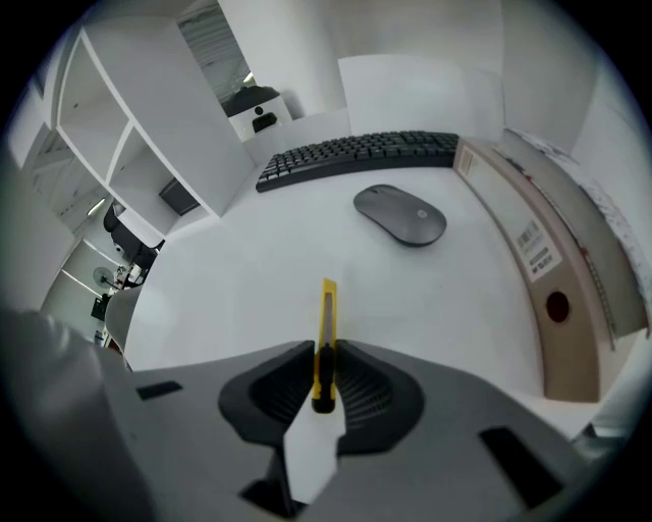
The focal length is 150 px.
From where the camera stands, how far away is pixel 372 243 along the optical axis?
0.154 meters

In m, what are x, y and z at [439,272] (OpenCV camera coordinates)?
(0.101, 0.009, 0.121)

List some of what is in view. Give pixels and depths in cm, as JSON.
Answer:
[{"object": "knife", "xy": [326, 307], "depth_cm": 11.6}, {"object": "bench", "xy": [235, 276], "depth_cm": 17.8}]

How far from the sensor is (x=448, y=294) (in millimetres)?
110

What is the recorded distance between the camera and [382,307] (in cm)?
12.1

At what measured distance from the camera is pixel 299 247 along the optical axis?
17.5cm

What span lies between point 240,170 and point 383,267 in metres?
0.403

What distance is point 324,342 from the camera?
106 mm

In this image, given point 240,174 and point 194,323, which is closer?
point 194,323

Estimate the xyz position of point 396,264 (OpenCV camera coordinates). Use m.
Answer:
(0.065, 0.002, 0.136)

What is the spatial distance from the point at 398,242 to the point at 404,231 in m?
0.020

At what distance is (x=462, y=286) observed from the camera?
10.9 centimetres

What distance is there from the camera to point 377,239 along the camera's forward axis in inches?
6.09

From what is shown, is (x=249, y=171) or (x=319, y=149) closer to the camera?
(x=319, y=149)

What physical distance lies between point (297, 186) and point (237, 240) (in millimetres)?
135

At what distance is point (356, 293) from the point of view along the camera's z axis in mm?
133

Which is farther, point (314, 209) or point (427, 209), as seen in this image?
point (314, 209)

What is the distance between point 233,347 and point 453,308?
20.9 cm
